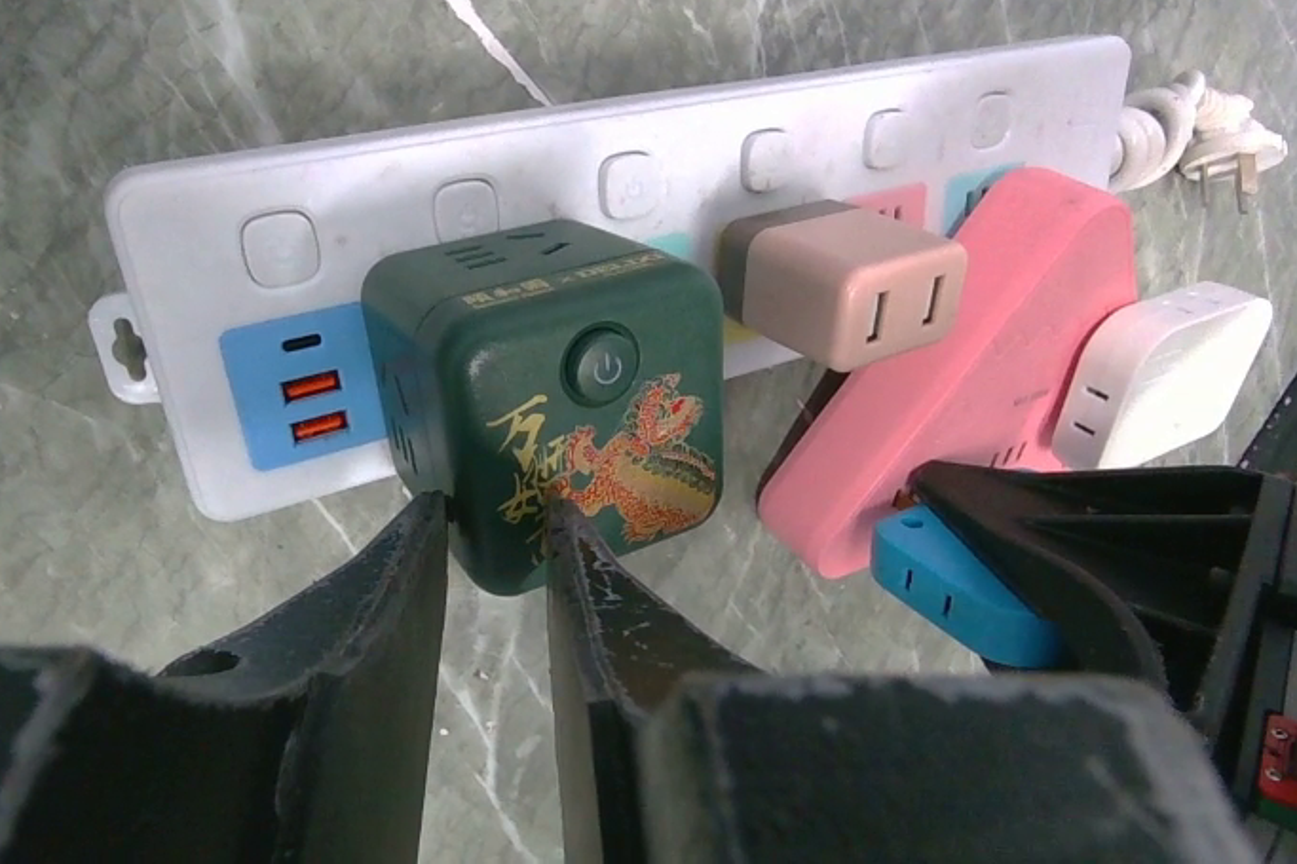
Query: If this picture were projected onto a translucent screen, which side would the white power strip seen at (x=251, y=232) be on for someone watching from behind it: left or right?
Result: right
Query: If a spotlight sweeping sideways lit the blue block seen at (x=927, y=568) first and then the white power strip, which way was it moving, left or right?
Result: left
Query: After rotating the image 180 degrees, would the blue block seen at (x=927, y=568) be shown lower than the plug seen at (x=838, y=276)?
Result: no
